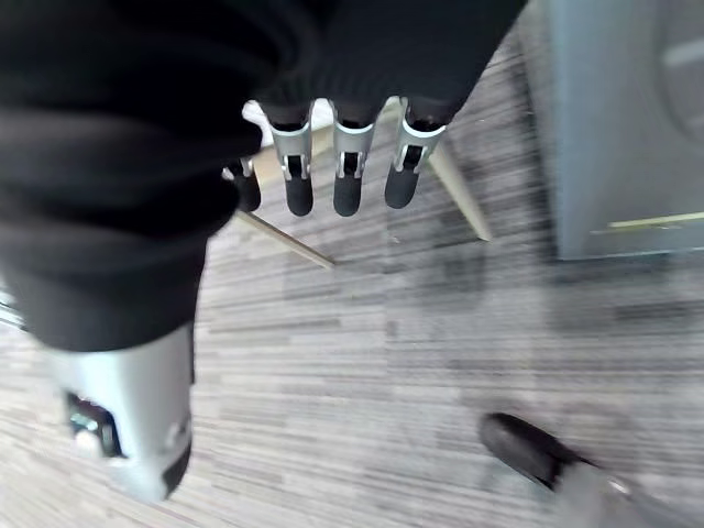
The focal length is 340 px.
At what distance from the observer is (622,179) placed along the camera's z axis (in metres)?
0.20

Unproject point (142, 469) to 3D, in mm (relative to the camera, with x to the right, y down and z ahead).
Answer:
(-37, 34, 63)

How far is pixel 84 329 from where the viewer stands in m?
0.05

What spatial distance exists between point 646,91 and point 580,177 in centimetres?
7.1

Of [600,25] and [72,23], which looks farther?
[600,25]

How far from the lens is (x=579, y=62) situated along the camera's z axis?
4.95 inches

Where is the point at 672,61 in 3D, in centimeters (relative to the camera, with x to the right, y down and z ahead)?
(11.6, -7.9, 12.0)

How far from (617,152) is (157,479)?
0.23 metres

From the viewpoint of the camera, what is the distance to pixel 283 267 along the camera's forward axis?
2.235 feet

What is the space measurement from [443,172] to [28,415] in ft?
4.44

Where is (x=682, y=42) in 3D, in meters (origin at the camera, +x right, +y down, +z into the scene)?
(0.113, -0.081, 0.112)

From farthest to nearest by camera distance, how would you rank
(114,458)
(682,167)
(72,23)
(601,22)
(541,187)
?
(541,187) > (682,167) > (601,22) > (114,458) > (72,23)

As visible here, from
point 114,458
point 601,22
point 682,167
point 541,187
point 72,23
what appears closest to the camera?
point 72,23

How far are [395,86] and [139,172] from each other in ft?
0.16

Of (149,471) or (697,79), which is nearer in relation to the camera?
(149,471)

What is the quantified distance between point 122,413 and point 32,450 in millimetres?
1346

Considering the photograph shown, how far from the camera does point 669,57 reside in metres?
0.12

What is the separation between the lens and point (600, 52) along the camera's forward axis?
121mm

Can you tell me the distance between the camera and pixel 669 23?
10.6cm

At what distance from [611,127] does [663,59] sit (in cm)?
4.0

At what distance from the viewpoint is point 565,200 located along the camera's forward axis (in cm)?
23.4

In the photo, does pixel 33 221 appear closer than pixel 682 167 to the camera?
Yes

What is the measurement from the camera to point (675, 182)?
0.646 ft
